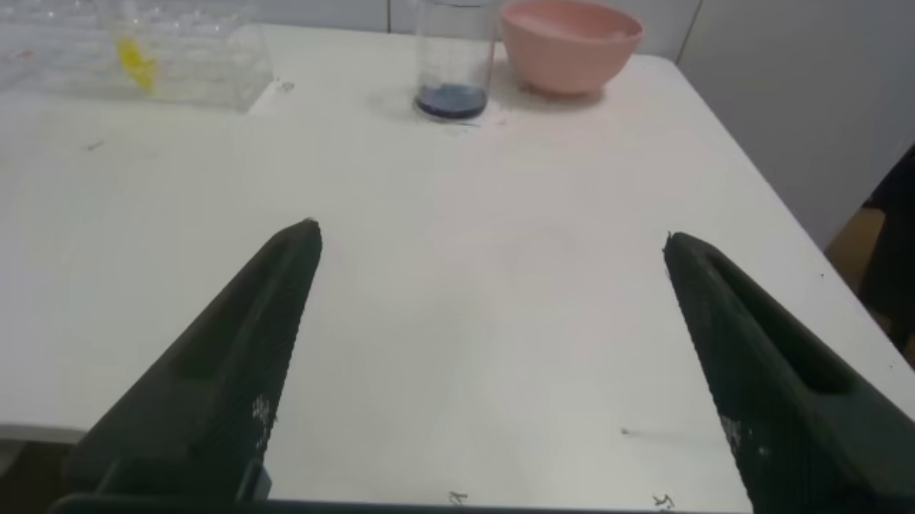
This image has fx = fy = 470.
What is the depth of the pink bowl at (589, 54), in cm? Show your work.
Real size ≈ 12.8 cm
Opposite edges: (506, 47), (636, 47)
Apparent size = 636 - 506 = 130 px
Depth = focal length · real size / apparent size = 470 · 12.8 / 130 = 46.3 cm
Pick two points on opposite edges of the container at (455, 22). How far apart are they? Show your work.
Real size ≈ 6.8 cm
Opposite edges: (417, 59), (490, 60)
Apparent size = √((490 - 417)² + (60 - 59)²) = 73 px
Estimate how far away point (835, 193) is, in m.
0.77
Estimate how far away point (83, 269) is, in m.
0.28
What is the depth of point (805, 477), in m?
0.07
